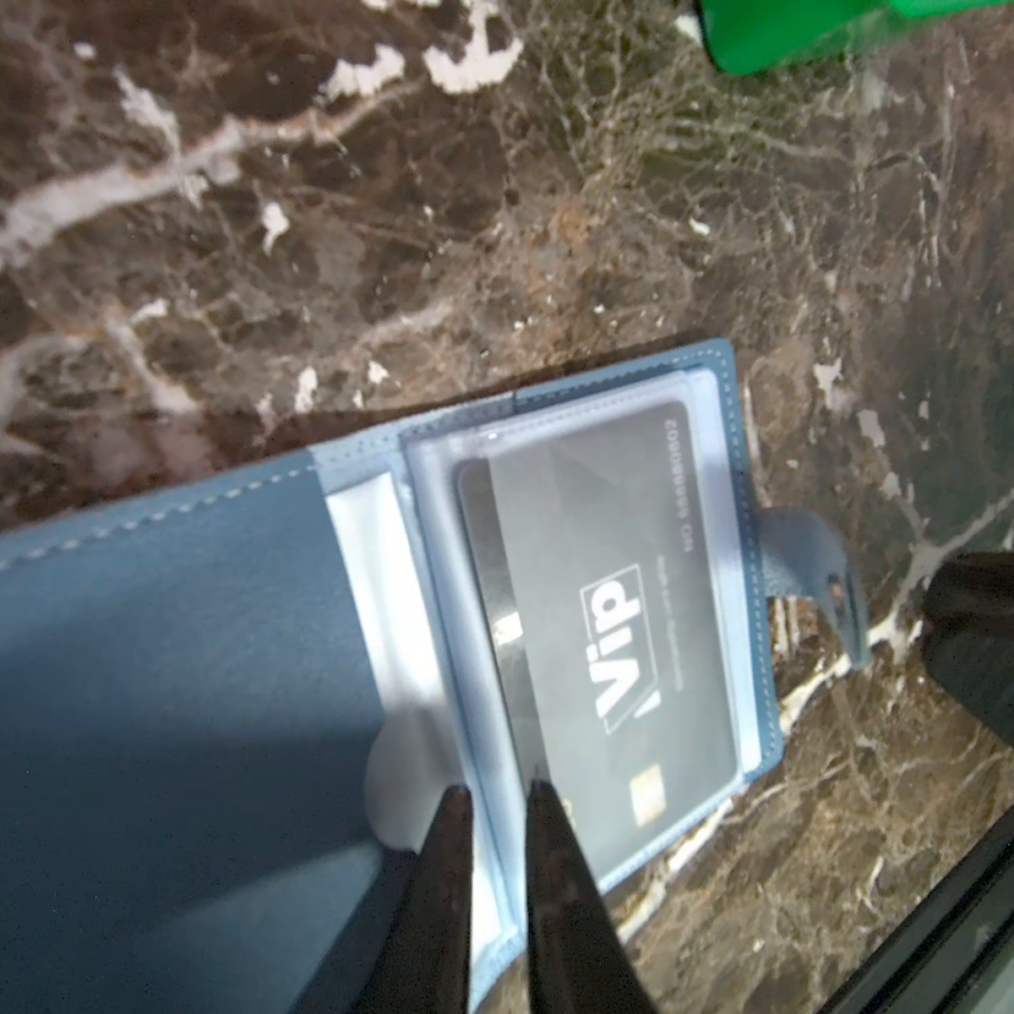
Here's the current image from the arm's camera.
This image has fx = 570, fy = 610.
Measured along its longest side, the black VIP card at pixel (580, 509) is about 8.4 cm.
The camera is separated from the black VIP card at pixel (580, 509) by 10.9 cm.
